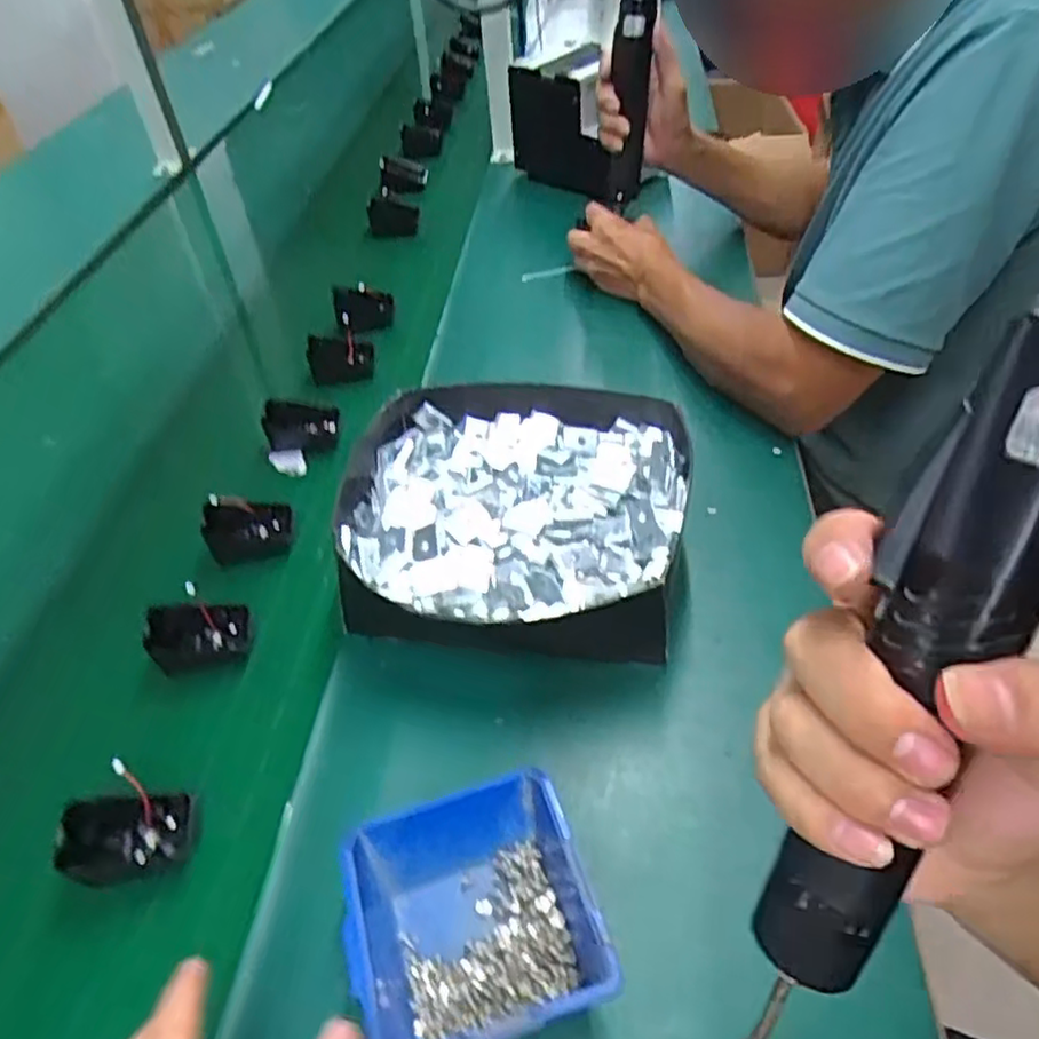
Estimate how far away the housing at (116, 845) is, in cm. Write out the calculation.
Edges: (56, 843), (195, 837)
Physical span ≈ 8.0 cm
Span in the image = √((195 − 56)² + (843 − 837)²) = 139 px
Focal length ≈ 780 px
Depth = focal length × physical span / span in the image = 780 × 8.0 / 139 = 44.9 cm
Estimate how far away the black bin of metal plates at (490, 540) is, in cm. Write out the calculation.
Edges: (334, 524), (684, 524)
Physical span ≈ 25.7 cm
Span in the image = 684 − 334 = 350 px
Depth = focal length × physical span / span in the image = 780 × 25.7 / 350 = 57.3 cm
